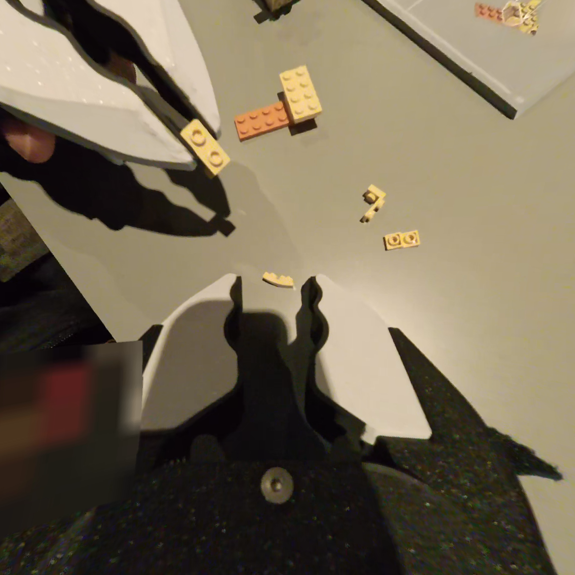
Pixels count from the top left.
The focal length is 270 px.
Which one is farther, camera-wise: the surface at (x=467, y=13) or the surface at (x=224, y=400)?
surface at (x=467, y=13)
camera to the surface at (x=379, y=93) distance pls
Report lengths in mm.
171
Find the distance between the surface at (x=462, y=318) and the camera. Report lengths in mm.
140
Give me the direct distance from the surface at (x=333, y=197) to the surface at (x=227, y=419). Report lengths in mm.
130
What's the depth of the surface at (x=227, y=419) in this frame in mm?
70
